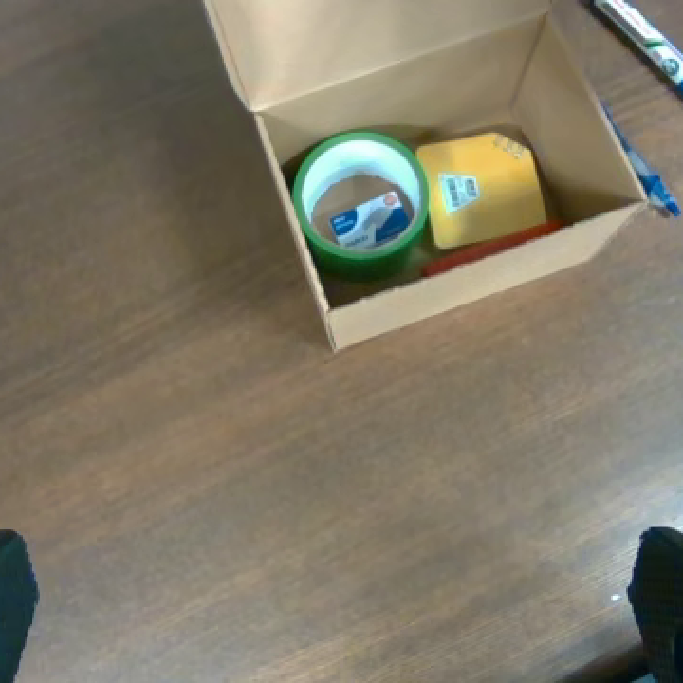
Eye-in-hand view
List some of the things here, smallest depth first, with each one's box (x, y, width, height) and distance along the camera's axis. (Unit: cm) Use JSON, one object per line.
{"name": "open cardboard box", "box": [205, 0, 442, 349], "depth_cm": 36.1}
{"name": "green tape roll", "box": [292, 131, 137, 150], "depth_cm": 42.3}
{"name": "yellow box", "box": [417, 133, 129, 116], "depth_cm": 43.2}
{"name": "blue pen", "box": [603, 104, 78, 114], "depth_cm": 43.6}

